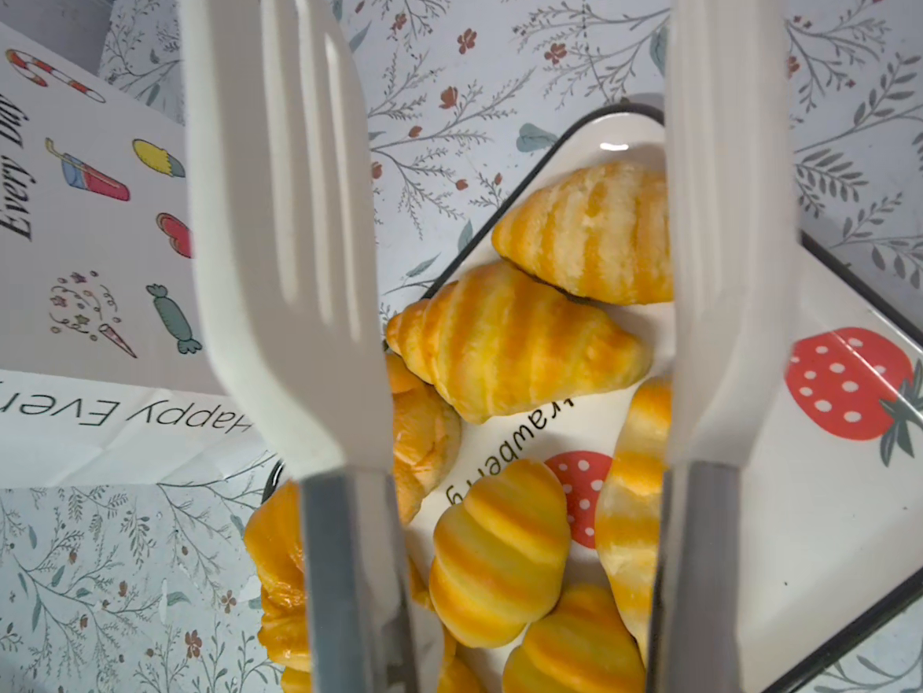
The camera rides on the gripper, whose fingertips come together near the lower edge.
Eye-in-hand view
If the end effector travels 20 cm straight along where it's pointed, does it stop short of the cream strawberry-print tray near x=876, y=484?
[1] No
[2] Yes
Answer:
1
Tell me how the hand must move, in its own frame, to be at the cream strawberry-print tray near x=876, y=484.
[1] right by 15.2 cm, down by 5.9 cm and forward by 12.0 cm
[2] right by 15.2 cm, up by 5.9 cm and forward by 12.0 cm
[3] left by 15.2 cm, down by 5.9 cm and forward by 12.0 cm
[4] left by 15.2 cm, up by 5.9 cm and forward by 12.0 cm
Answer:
1
